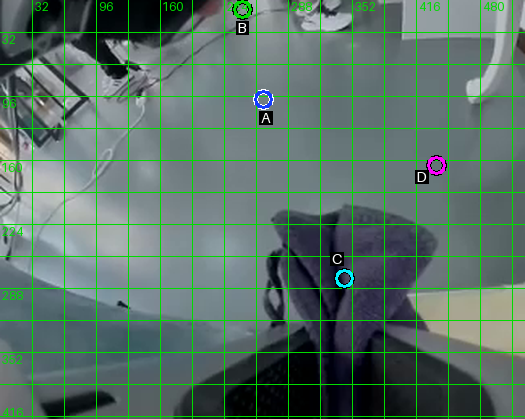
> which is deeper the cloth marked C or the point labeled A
The farther one is the point labeled A.
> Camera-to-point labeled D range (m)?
About 0.549 m from the camera.
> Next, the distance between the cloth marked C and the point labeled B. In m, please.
roughly 2.576 m
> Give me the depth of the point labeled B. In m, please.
It's 1.885 m away.
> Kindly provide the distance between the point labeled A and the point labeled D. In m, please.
It's about 0.725 m.
